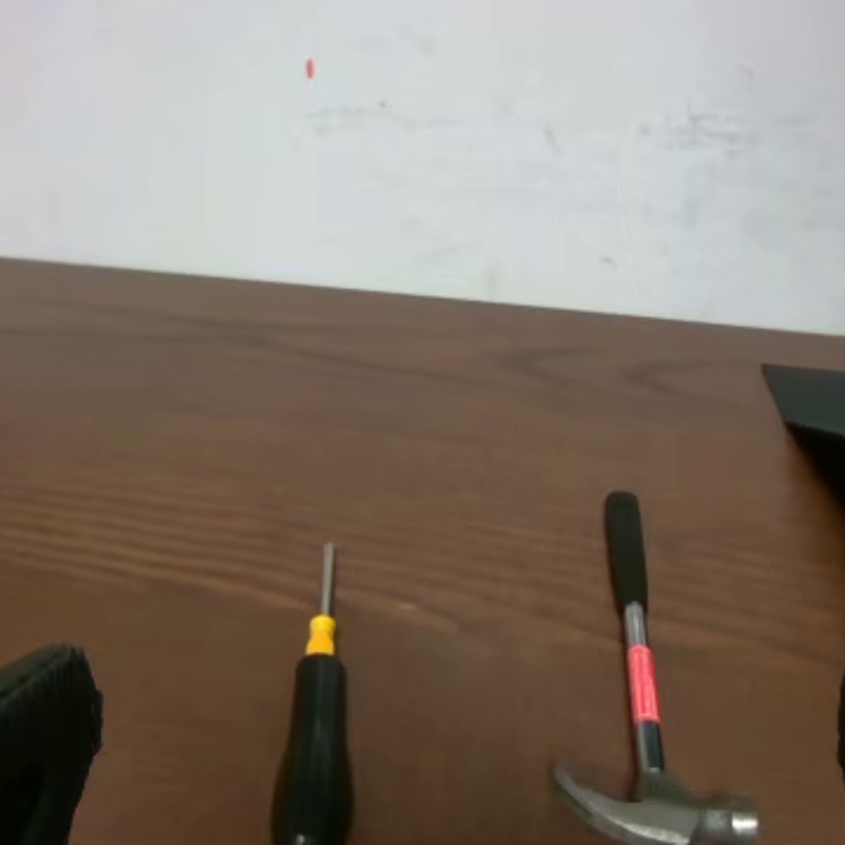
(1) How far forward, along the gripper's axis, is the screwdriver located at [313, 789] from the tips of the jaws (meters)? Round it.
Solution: About 0.09 m, forward only.
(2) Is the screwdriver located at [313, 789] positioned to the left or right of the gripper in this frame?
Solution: Left, I think.
